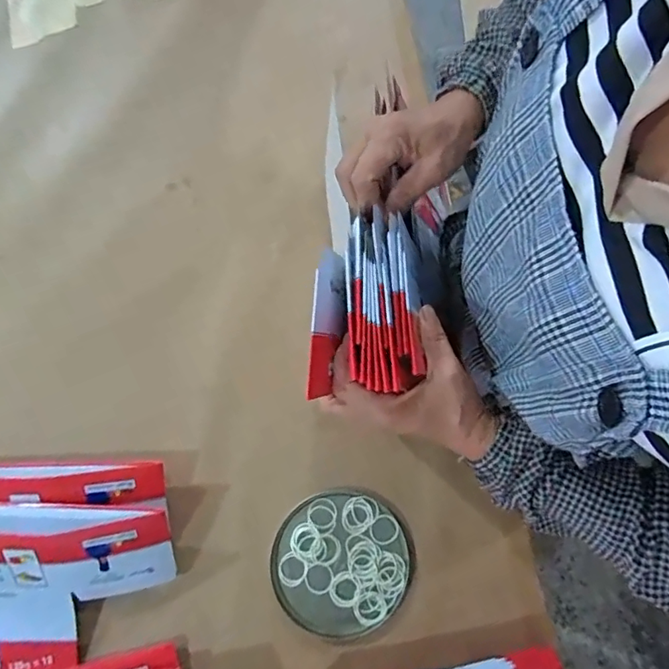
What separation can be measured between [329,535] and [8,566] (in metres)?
0.363

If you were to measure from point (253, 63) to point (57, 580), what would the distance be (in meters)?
0.735

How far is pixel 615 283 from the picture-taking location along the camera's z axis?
229 millimetres

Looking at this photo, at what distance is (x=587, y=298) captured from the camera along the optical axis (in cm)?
24.0

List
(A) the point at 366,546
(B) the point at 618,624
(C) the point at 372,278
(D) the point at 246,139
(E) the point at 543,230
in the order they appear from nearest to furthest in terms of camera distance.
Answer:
(E) the point at 543,230 < (C) the point at 372,278 < (A) the point at 366,546 < (D) the point at 246,139 < (B) the point at 618,624

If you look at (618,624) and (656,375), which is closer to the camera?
(656,375)

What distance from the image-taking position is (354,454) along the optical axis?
27.04 inches

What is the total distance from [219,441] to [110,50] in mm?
593

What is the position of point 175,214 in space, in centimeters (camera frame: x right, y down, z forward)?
(-22.5, -17.2, 73.1)

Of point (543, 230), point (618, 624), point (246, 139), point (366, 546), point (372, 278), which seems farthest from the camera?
point (618, 624)

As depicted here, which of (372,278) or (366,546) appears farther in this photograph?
(366,546)

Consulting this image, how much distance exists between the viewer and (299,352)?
0.715m

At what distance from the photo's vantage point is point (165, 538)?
61.0 centimetres

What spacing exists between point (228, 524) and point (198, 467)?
0.269ft

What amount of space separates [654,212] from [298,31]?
0.727 meters

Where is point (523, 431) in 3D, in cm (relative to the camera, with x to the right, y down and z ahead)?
(14.1, 7.2, 37.4)

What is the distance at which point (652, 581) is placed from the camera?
0.347 metres

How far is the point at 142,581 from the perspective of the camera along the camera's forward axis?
0.628 meters

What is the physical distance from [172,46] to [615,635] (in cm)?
166.7

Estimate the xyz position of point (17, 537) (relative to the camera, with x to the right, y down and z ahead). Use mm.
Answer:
(-344, 220, 585)

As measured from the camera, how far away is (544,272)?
26.3 centimetres

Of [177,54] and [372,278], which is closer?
[372,278]

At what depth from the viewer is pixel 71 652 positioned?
25.50 inches
